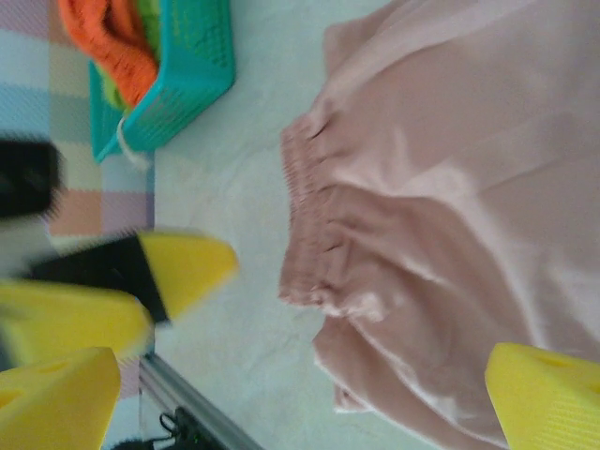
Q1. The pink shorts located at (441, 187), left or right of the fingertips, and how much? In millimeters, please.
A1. Roughly 77 millimeters to the right for the pink shorts located at (441, 187).

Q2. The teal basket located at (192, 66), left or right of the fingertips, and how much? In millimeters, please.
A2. Roughly 118 millimeters to the left for the teal basket located at (192, 66).

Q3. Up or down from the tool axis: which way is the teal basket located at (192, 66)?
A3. To aim directly at the teal basket located at (192, 66), the end effector must shift, in its own frame, up.

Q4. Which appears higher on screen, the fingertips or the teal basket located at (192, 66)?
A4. In the frame, the teal basket located at (192, 66) appears higher than the fingertips.

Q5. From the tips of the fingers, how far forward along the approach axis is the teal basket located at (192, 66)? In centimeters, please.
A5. 38 centimeters or so.

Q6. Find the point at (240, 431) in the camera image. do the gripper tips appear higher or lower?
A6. The gripper tips are higher in the camera image.

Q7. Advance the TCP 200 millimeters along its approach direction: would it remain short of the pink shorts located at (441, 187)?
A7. no

